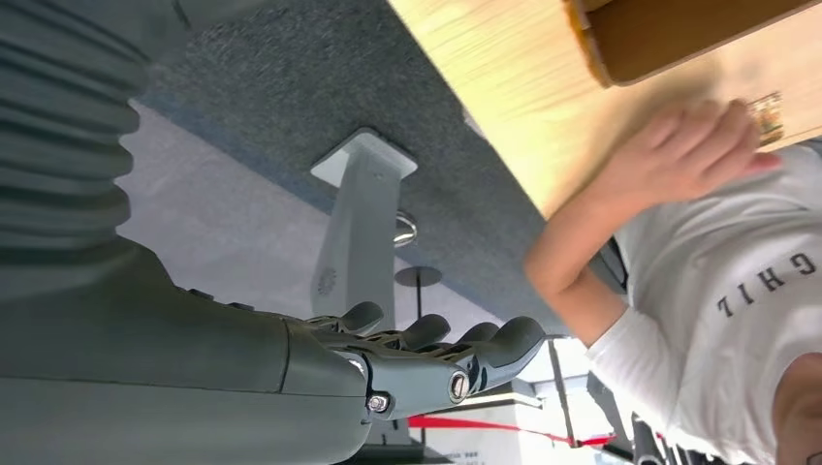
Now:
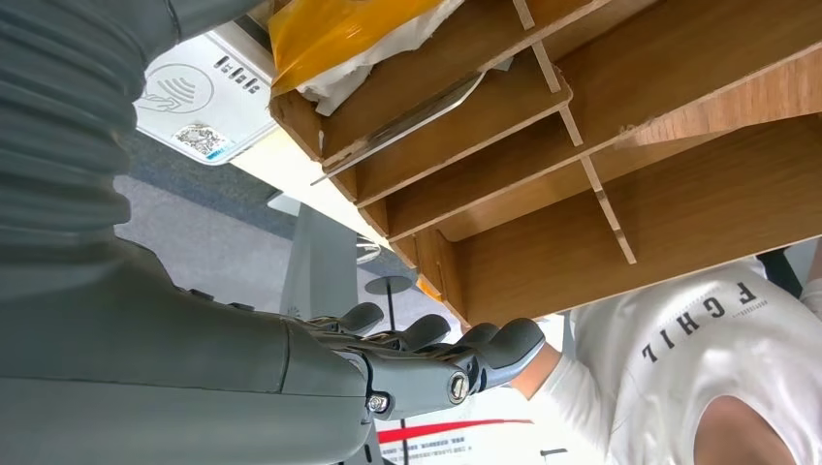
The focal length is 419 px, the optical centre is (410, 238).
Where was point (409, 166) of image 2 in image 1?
out of view
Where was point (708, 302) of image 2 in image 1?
[796, 258]
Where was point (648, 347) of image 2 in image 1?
[723, 300]
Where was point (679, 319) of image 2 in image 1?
[761, 274]
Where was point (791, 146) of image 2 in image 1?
out of view
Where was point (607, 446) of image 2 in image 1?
[675, 399]
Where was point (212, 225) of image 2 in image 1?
[255, 190]
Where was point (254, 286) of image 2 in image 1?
[286, 262]
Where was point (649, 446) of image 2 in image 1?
[723, 401]
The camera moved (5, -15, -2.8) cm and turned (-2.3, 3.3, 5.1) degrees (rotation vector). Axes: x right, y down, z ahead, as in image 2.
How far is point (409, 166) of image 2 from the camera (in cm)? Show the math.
Match in image 1: out of view, so can't triangulate
Depth by eye: about 18.5 cm
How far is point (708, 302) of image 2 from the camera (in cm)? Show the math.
Match in image 1: (796, 258)
Lens distortion: small
With the camera's turn undone = (796, 258) rotated by (2.3, -3.3, -5.1) degrees = (753, 209)
Shift in y = 209 - 302 = -93 px
Pixels from centre = 209 - 238 = -29 px
Depth = (focal length * move down - pixels from centre * move ahead) / shift = (419 * (-15) - (-29) * (-2.8)) / (-93) = (-6285 - 81.2) / (-93) = -6366.2 / (-93) = 68.5 cm
